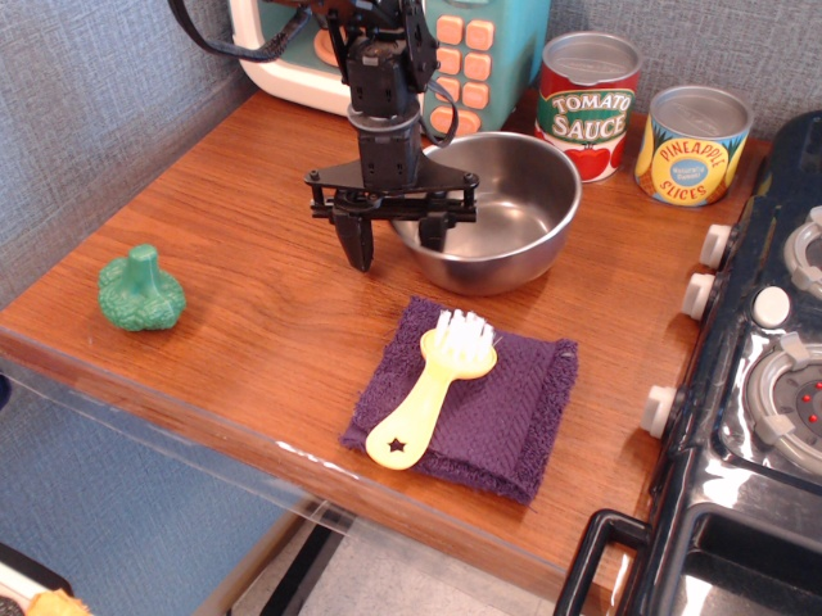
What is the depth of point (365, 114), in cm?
41.9
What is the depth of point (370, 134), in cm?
41.6
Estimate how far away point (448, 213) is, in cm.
45.7
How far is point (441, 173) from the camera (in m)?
0.455
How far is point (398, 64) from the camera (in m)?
0.394
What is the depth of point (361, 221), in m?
0.476
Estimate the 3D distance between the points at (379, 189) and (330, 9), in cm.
11.6
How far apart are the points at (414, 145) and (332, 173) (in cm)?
5.4
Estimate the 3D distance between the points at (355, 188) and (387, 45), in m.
0.085
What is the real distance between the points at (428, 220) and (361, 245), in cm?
4.9
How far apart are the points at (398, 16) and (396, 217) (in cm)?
13.1
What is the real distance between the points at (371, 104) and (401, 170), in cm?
4.2
